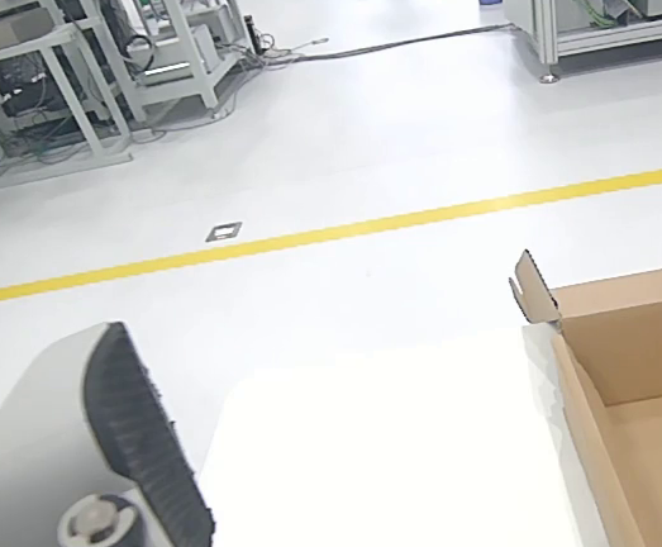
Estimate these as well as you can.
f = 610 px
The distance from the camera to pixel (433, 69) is 351 cm.
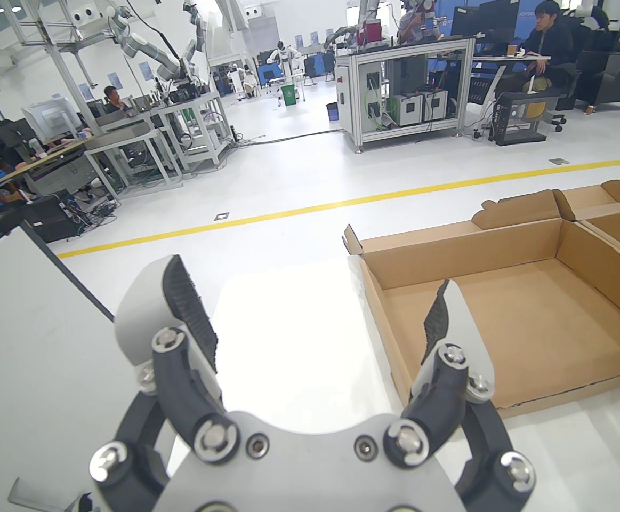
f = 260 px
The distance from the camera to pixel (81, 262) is 215 cm.
